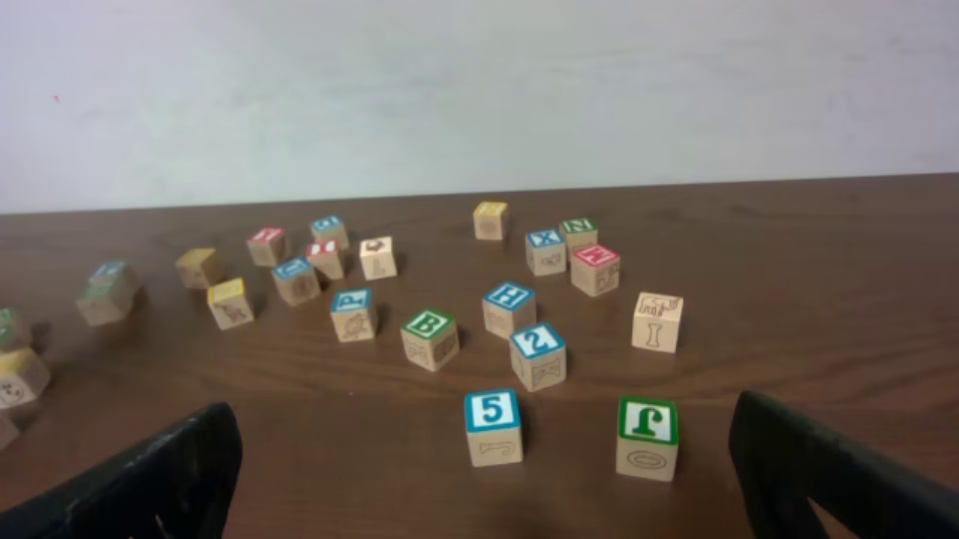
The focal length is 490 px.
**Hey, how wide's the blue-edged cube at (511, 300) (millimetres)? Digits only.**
39

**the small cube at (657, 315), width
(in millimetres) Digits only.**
28

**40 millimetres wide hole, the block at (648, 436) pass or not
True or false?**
true

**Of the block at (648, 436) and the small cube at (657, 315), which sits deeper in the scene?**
small cube

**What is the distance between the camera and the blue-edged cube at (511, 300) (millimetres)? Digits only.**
362

